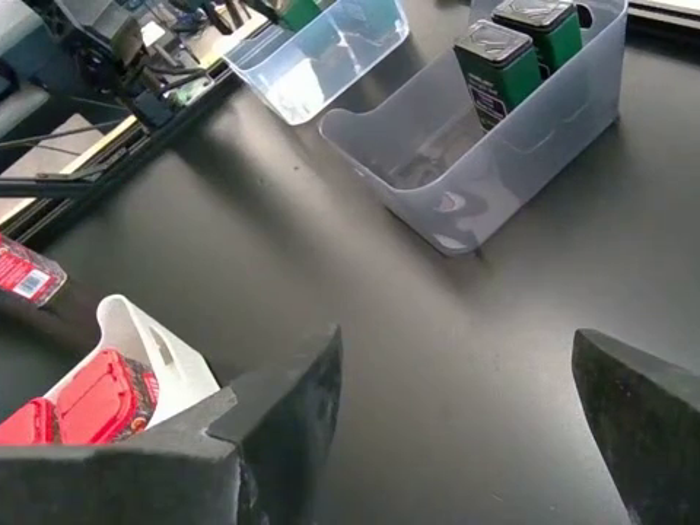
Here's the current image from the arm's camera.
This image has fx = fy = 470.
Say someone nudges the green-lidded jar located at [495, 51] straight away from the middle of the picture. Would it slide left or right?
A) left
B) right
B
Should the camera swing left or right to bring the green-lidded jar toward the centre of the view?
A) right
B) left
A
